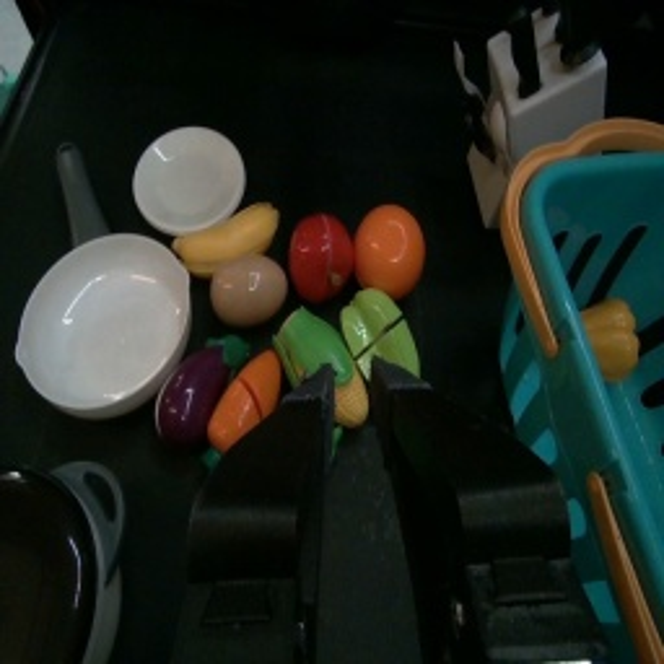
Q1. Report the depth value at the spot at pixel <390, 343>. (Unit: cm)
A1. 29.2 cm

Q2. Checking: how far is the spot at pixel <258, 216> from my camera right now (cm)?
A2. 33.3 cm

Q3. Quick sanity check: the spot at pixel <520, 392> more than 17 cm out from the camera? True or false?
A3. true

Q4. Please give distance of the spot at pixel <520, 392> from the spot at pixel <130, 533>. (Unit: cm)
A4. 26.9 cm

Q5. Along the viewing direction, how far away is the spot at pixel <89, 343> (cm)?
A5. 29.2 cm

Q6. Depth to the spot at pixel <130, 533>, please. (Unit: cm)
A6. 25.9 cm

